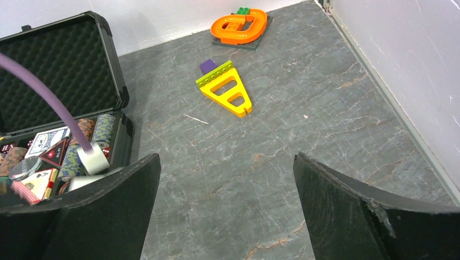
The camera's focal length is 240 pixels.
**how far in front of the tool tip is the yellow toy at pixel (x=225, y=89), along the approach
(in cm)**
roughly 33.3 centimetres

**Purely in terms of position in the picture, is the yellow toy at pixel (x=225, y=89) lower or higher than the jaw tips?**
higher

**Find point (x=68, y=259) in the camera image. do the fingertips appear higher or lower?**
higher

